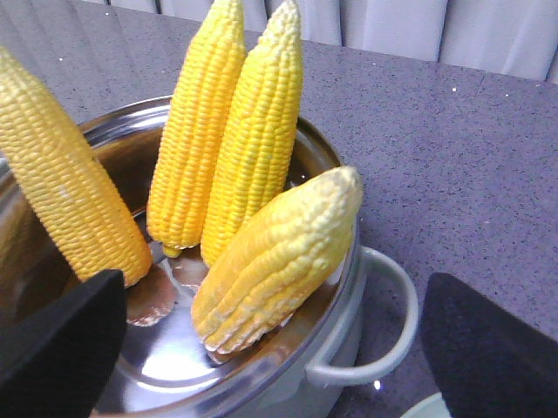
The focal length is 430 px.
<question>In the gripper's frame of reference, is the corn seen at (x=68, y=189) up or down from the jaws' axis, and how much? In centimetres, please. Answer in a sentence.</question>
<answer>In the gripper frame, the vertical correction needed to align with the corn seen at (x=68, y=189) is 2.3 centimetres down.</answer>
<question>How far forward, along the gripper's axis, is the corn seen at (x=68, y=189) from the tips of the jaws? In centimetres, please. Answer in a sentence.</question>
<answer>In the pointing direction, the distance still to close between the jaws and the corn seen at (x=68, y=189) is 15.3 centimetres.</answer>
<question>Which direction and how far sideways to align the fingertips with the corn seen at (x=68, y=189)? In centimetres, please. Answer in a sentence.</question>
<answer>For the fingers to line up with the corn seen at (x=68, y=189), the hand should shift 13.1 centimetres to the left.</answer>
